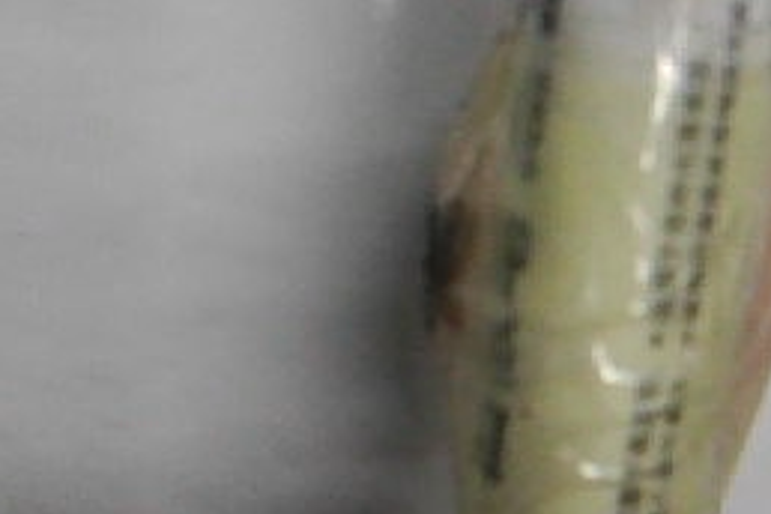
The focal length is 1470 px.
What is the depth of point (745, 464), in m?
0.142
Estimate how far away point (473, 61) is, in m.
0.124
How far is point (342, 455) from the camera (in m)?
0.134
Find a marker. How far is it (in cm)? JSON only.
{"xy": [614, 231], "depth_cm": 8.9}
